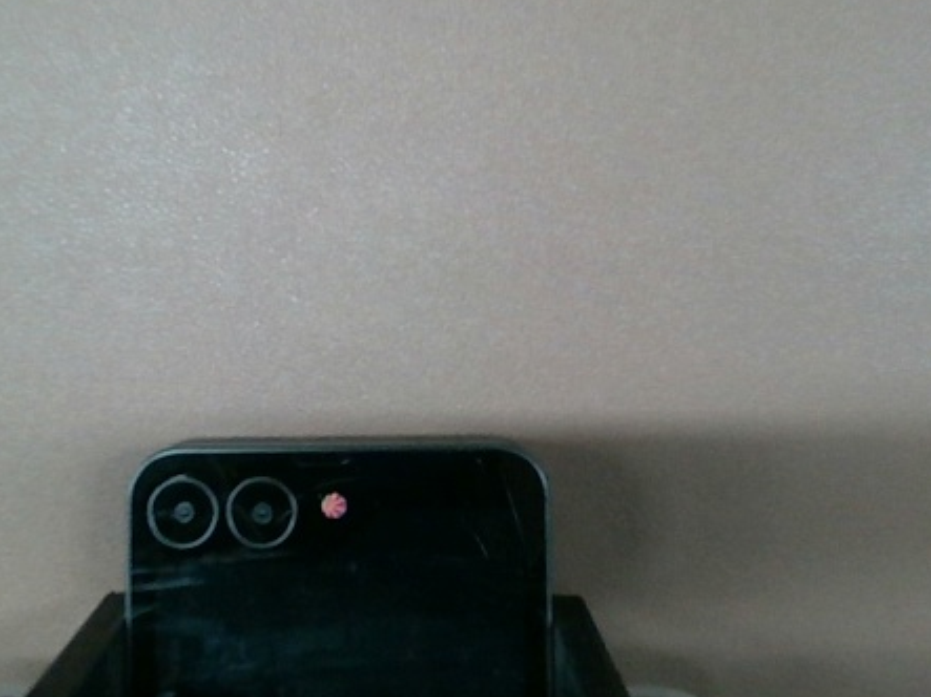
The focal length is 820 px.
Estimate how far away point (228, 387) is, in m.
0.152
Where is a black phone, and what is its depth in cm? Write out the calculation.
Pixel: (339, 601)
Edges: (129, 626), (549, 626)
Apparent span = 549 - 129 = 420 px
Real span ≈ 7.0 cm
Depth = focal length * real span / apparent span = 820 * 7.0 / 420 = 13.7 cm
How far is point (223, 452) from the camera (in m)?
0.135
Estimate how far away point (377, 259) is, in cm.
15.2
